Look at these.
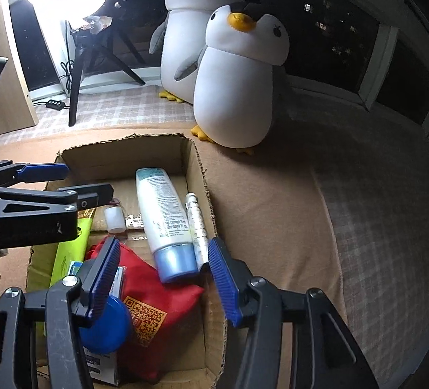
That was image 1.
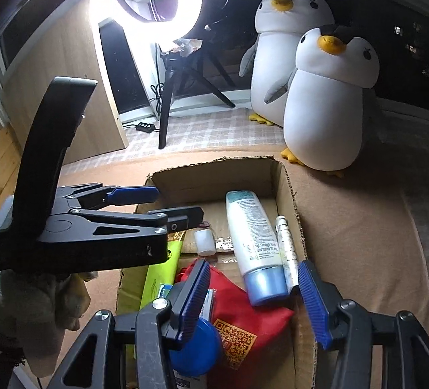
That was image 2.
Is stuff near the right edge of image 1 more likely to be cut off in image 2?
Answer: yes
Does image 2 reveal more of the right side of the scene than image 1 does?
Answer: no
